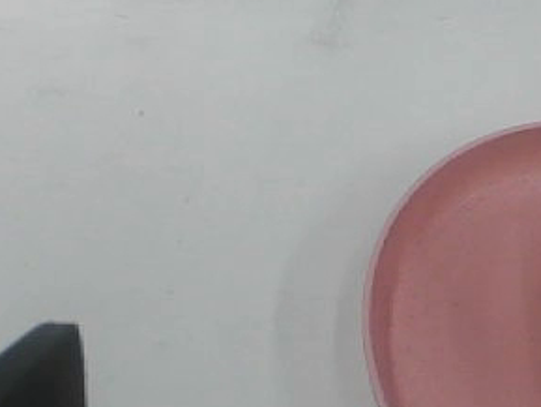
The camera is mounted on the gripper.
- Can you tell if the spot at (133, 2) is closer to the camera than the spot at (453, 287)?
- no
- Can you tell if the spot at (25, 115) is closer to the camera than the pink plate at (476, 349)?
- no
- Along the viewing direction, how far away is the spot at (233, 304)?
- Somewhere near 401 millimetres.
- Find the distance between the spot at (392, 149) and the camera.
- The depth is 448 millimetres.
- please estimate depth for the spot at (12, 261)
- It's 420 millimetres away.
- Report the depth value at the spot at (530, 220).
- Roughly 412 millimetres.
